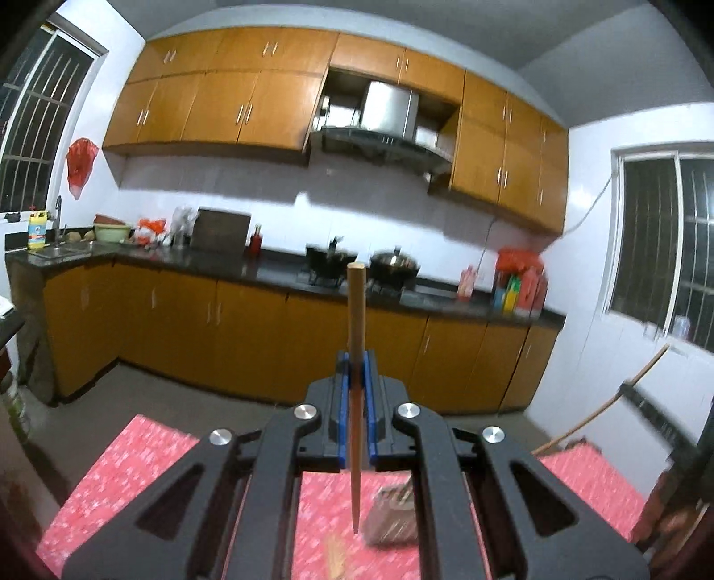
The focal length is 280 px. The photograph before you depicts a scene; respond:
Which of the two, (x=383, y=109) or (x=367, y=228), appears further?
(x=367, y=228)

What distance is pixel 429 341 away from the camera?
150.3cm

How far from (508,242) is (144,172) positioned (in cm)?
310.6

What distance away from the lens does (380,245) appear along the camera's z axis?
193.2 cm

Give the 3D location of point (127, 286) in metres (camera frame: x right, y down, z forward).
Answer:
(-1.343, -0.029, 1.199)

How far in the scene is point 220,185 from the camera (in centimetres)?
170.3

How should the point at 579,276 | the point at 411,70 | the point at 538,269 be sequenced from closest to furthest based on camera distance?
1. the point at 411,70
2. the point at 579,276
3. the point at 538,269

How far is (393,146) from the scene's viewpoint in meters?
1.392

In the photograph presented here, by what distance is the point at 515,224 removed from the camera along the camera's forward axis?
1.993m

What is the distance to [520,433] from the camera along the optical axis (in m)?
1.528

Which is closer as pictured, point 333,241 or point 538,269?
point 333,241

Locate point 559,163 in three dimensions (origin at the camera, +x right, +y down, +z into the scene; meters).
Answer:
(1.658, -1.041, 1.597)

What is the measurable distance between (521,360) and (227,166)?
99.23 inches

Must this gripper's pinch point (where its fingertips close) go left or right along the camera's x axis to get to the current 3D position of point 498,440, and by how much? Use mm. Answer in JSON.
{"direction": "right", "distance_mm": 40}

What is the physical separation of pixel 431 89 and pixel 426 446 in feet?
6.408

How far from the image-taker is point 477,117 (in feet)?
4.778

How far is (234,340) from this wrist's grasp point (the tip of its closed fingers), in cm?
140.7

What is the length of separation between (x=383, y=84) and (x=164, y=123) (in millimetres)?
1461

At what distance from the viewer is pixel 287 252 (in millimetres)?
1853

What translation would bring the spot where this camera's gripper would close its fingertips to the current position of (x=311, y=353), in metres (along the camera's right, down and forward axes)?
(-0.239, 0.296, 1.296)

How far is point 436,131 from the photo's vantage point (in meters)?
1.805

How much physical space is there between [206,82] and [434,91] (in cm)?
149.6

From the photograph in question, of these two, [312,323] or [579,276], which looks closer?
[312,323]

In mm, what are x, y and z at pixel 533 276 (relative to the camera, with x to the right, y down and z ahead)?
(1323, -106, 1731)

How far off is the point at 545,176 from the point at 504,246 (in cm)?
71.5

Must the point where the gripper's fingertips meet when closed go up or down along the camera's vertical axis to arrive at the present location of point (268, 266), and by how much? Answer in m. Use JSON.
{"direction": "up", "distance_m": 0.191}

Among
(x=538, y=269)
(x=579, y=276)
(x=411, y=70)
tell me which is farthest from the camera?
(x=538, y=269)
